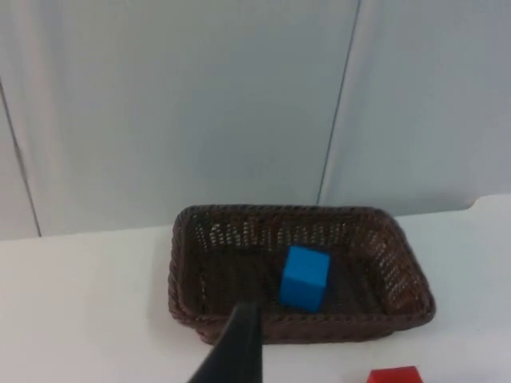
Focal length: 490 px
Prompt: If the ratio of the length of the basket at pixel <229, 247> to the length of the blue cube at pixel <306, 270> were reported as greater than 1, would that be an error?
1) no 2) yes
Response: 1

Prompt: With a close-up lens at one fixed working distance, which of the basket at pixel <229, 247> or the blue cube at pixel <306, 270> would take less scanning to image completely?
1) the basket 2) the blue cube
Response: 2

